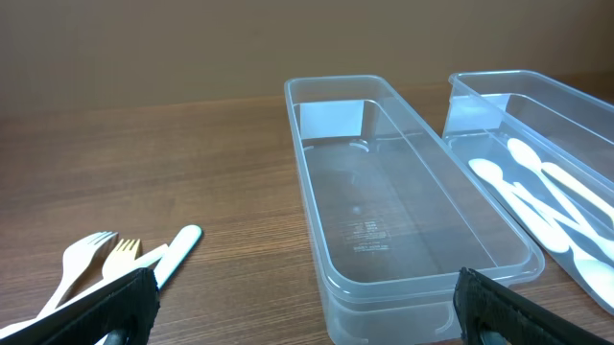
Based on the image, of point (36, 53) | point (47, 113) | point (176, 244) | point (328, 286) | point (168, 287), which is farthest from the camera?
point (47, 113)

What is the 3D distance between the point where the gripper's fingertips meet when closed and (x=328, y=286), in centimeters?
8.3

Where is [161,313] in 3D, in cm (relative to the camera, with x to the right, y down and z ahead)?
(-11.9, 11.5, 25.3)

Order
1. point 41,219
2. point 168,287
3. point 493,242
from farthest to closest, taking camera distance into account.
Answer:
point 41,219, point 168,287, point 493,242

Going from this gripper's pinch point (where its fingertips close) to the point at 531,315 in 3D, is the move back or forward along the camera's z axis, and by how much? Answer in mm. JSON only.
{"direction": "back", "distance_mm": 31}

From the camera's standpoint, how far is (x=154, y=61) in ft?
1.761

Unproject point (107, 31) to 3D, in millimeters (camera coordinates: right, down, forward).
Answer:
(-321, -230, 497)

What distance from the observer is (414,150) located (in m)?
0.328

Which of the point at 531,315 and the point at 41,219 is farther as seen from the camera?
the point at 41,219

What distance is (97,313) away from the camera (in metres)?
0.069

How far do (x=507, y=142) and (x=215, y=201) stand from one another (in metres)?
0.331

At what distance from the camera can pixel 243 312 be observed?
25.3cm

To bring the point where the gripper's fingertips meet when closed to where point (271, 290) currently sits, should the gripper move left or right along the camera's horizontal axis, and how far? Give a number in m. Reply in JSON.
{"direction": "left", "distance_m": 0.030}

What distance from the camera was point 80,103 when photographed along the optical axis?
55.7 centimetres

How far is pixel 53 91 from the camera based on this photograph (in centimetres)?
53.9

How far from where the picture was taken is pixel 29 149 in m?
0.463

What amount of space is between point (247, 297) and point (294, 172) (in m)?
0.183

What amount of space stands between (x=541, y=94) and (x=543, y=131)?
5.1cm

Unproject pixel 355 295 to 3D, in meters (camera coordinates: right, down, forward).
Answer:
(0.026, 0.065, 0.166)

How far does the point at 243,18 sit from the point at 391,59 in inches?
11.41

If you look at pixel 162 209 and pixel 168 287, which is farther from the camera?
pixel 162 209

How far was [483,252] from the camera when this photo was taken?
23.0cm

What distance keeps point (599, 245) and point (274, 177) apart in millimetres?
325

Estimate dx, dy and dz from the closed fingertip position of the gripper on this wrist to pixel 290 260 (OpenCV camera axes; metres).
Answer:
(-0.015, 0.048, 0.200)

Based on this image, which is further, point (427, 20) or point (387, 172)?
point (427, 20)

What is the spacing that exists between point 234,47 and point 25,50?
33.0cm

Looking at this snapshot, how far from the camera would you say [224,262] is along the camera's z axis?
295 mm
